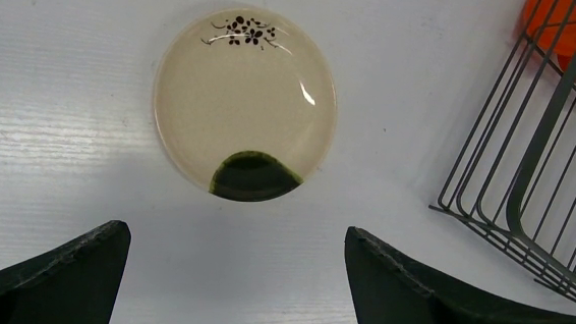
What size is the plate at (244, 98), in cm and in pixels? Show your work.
Physical size ≈ 15.0 cm
Opposite edges: (226, 11), (264, 199)
Size in pixels = √((264 − 226)² + (199 − 11)²) = 192 px
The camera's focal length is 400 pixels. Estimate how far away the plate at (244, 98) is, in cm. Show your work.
Distance from the camera = focal length × physical size ÷ size in pixels = 400 × 15.0 ÷ 192 = 31.2 cm
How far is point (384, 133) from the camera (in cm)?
36.4
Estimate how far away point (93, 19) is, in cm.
28.3
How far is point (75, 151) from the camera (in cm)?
28.5
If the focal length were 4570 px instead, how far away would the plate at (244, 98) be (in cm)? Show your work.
Distance from the camera = focal length × physical size ÷ size in pixels = 4570 × 15.0 ÷ 192 = 357.0 cm
